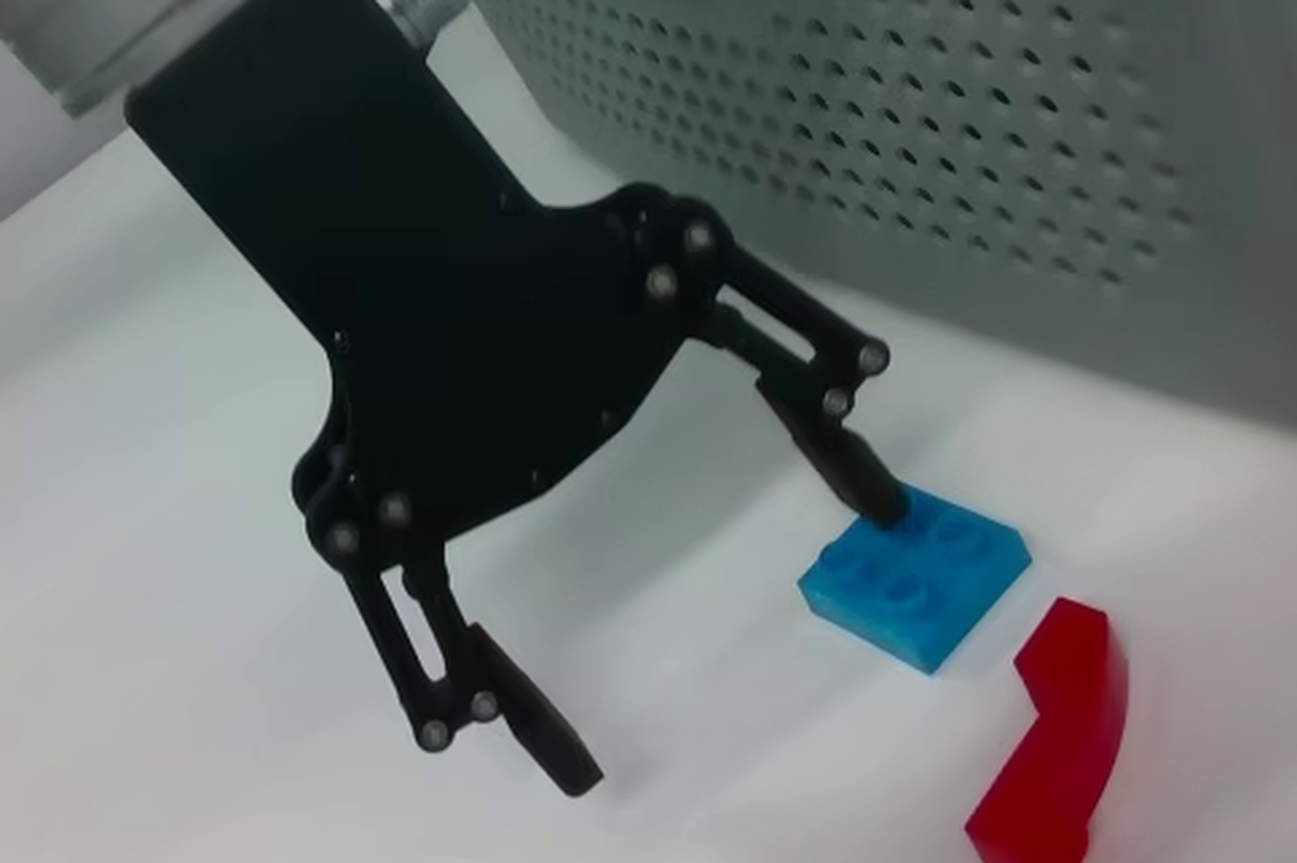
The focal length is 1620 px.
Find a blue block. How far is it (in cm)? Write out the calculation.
Location: (915, 566)
Edges: (858, 637), (966, 510)
Apparent size = √((966 − 858)² + (637 − 510)²) = 167 px
Physical size ≈ 3.2 cm
Depth = focal length × physical size / apparent size = 1620 × 3.2 / 167 = 31.0 cm
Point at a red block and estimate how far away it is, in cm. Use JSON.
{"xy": [1049, 743], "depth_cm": 26.8}
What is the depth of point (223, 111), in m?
0.247
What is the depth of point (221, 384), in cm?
51.4
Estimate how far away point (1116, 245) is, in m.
0.294
